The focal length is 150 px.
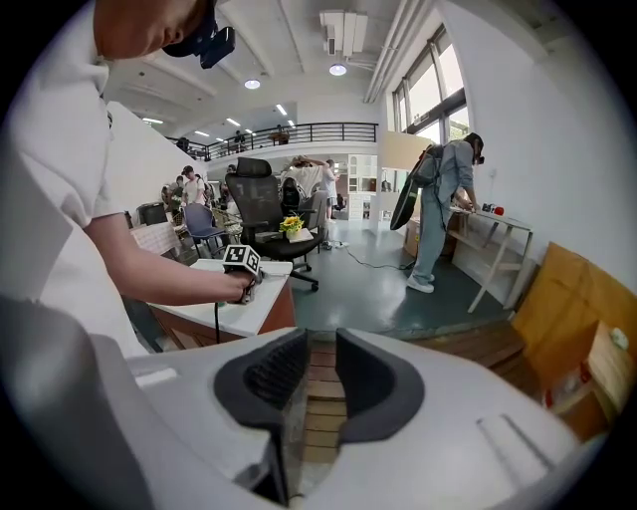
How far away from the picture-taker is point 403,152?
6.983 feet

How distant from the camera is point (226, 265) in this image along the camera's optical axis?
360mm

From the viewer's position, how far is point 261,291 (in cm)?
53.1

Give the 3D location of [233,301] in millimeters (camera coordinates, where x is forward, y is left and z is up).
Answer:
(375, 241, -134)

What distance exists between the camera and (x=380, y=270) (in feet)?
5.322

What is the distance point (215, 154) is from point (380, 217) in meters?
7.089

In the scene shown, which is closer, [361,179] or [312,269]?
[312,269]

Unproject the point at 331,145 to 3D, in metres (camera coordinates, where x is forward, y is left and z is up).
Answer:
(5.069, -0.454, 4.133)

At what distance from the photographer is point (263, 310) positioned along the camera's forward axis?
441 mm

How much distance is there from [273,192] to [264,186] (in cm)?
10.5

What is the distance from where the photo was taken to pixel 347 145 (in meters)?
5.022

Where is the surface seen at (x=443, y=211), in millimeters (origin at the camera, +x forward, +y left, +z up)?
(939, -940, 318)

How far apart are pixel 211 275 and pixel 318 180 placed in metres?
1.516

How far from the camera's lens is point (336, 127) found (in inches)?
192.08

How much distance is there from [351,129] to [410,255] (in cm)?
570.5

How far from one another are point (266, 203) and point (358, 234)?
2.060 metres

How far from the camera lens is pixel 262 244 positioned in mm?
1030

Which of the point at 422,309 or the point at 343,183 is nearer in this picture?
the point at 422,309

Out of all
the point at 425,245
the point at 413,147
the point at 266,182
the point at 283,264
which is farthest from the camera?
the point at 413,147

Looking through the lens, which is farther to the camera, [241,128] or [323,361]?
[241,128]

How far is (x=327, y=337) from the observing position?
3.003 feet

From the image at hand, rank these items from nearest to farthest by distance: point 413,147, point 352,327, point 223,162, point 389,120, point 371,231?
point 352,327 → point 413,147 → point 371,231 → point 389,120 → point 223,162

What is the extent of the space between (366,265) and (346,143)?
5.455m
